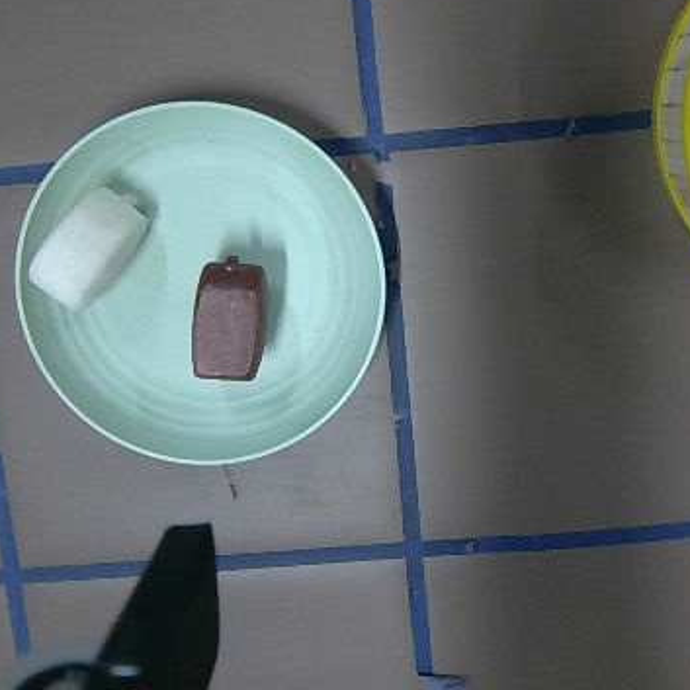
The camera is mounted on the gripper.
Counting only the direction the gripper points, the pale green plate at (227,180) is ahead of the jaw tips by 34.4 cm.
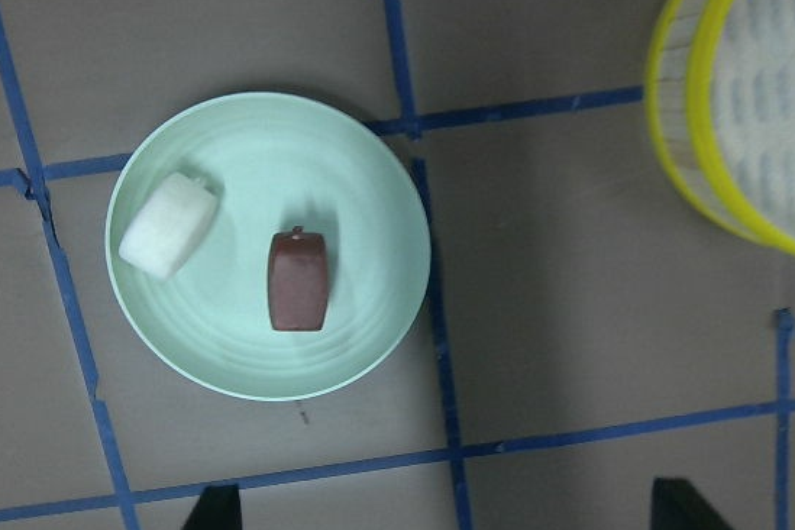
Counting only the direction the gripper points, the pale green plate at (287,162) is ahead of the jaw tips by 27.6 cm.
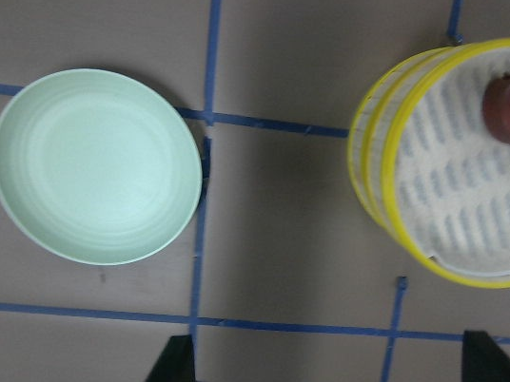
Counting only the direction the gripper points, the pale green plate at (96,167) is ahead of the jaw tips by 30.4 cm.
